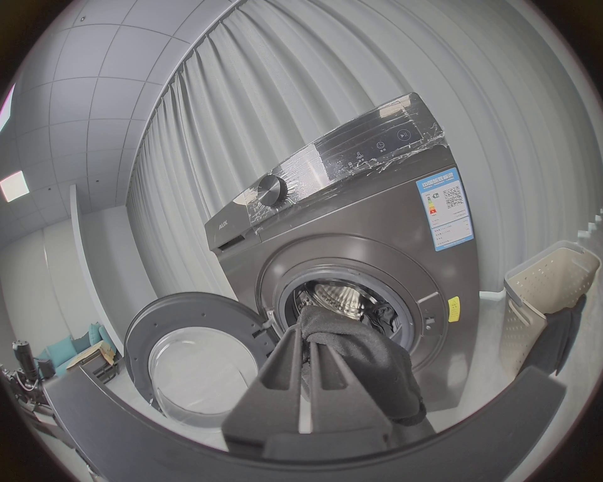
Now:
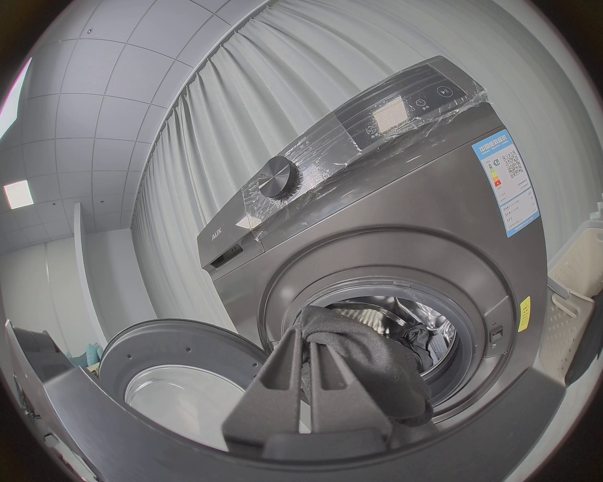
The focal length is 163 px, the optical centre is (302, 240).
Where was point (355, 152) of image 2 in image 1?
[327, 179]
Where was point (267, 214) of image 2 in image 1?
[264, 216]
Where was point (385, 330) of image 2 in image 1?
[361, 306]
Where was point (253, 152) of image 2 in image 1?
[253, 137]
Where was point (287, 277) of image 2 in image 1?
[278, 260]
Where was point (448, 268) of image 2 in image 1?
[388, 265]
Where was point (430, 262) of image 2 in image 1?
[375, 260]
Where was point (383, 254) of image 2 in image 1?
[343, 251]
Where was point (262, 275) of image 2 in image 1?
[259, 258]
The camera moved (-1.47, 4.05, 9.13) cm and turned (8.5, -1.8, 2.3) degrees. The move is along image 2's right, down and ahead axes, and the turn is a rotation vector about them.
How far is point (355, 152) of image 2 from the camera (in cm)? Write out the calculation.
Match in image 1: (327, 179)
Lens distortion: too large to triangulate
Depth ≈ 16.6 cm
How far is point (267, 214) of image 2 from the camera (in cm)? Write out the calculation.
Match in image 1: (264, 216)
Lens distortion: small
With the camera's turn undone = (264, 216) rotated by (-8.5, 1.8, -2.3) degrees = (269, 242)
Parallax in y = 242 − 214 = 28 px
Pixels from centre = 242 − 240 = 2 px
Depth = (focal length × move down − pixels from centre × move ahead) ÷ parallax = (163 × 4.05 − 2 × 9.13) ÷ 28 = (660.15 − 18.26) ÷ 28 = 641.89 ÷ 28 = 22.9 cm
